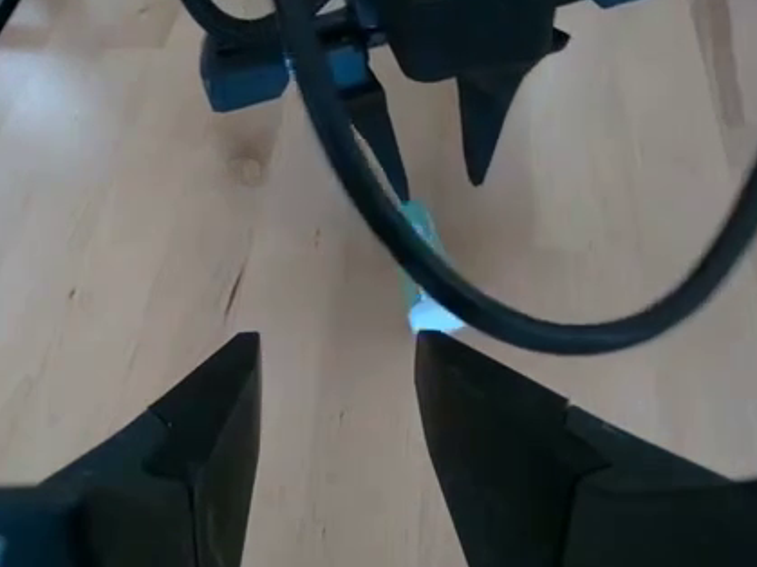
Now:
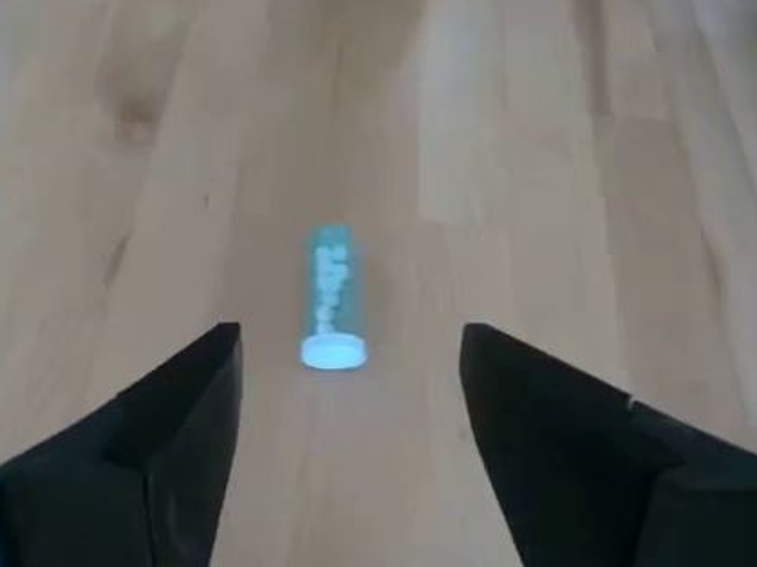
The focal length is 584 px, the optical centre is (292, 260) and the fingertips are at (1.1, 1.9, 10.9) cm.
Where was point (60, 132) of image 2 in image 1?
[177, 174]
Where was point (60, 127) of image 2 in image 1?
[177, 169]
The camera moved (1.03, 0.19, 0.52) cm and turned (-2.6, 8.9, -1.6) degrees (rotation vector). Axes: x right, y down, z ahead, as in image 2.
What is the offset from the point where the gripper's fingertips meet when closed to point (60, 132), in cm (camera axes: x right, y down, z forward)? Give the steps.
In image 1: (177, 174)
Lens distortion: small, but the point shifts too little to triangulate reliably
Depth by eye ≈ 31.4 cm
Right of the camera = (x − centre x) × depth / focal length = (60 − 292) × 31.4 / 584 = -12.5 cm
Down from the camera = (y − centre y) × depth / focal length = (132 − 260) × 31.4 / 584 = -6.9 cm
From the fingertips = (right, down, depth) − fingertips = (-12.5, -6.9, 31.4) − (1.1, 1.9, 10.9) = (-13.6, -8.8, 20.5) cm
Between the fingers? no
